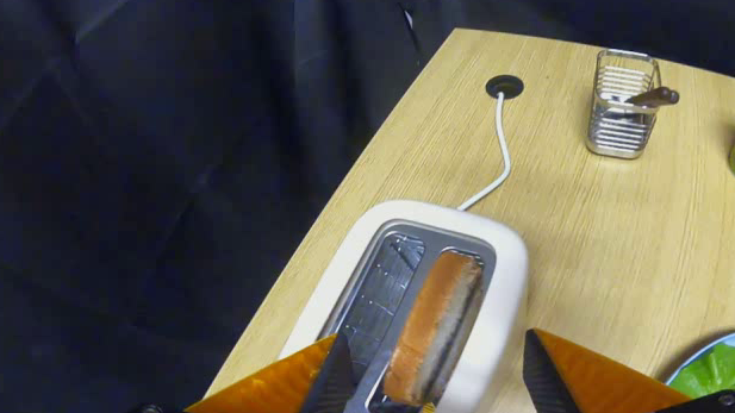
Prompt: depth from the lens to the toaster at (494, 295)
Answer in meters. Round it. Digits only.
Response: 0.21

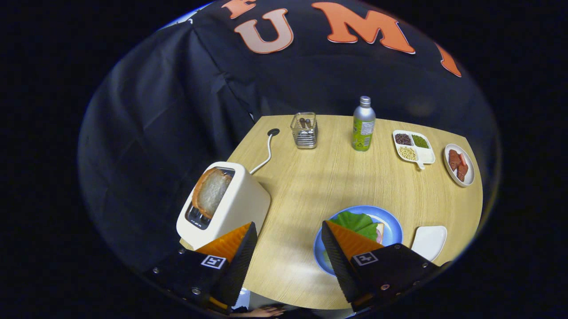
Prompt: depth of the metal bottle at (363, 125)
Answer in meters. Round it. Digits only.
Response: 0.35

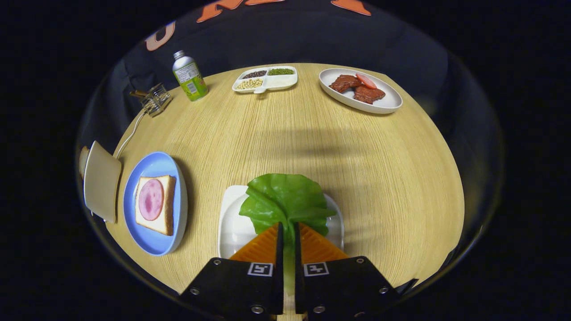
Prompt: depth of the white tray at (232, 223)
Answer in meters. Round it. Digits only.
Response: 0.16

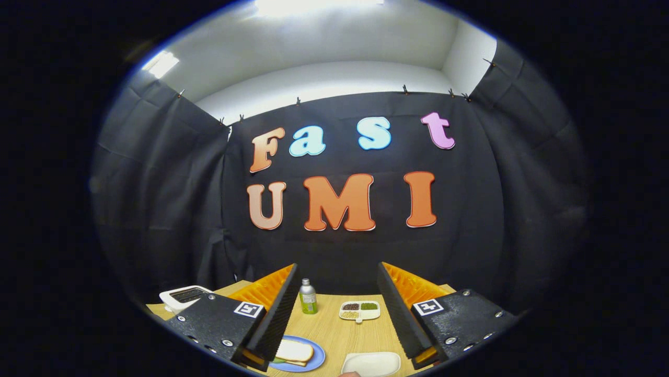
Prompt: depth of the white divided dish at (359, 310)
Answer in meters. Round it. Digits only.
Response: 0.52

